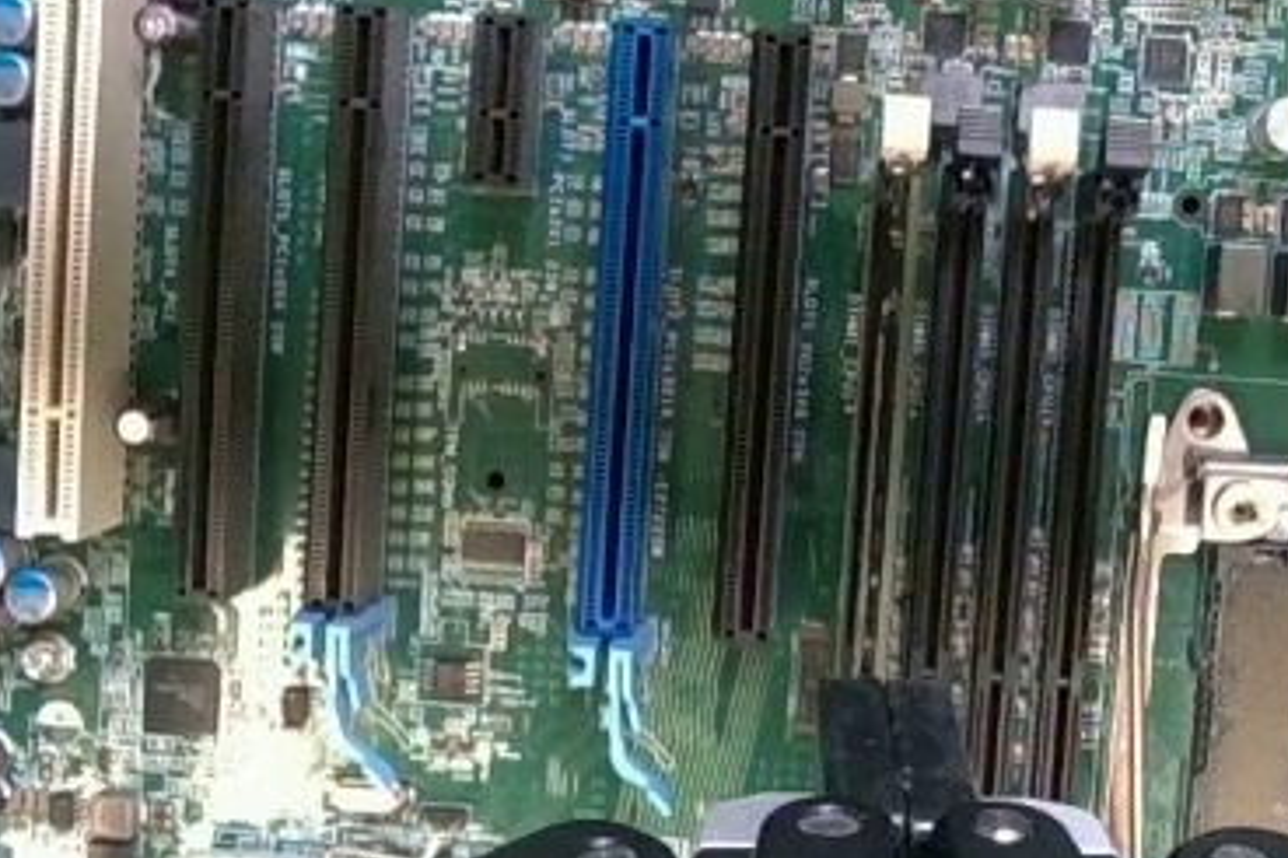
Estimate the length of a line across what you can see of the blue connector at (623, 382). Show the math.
True size: about 9.1 cm
Opposite edges: (608, 646), (645, 17)
Size in pixels = sqrt((645 - 608)^2 + (646 - 17)^2) = 630 px
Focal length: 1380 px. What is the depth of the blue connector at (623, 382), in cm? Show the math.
Depth = focal length * true size / size in pixels = 1380 * 9.1 / 630 = 19.9 cm
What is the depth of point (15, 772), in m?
0.21
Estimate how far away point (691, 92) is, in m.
0.21
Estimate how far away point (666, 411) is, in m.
0.21
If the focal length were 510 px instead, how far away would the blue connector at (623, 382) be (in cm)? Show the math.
Depth = focal length * true size / size in pixels = 510 * 9.1 / 630 = 7.4 cm
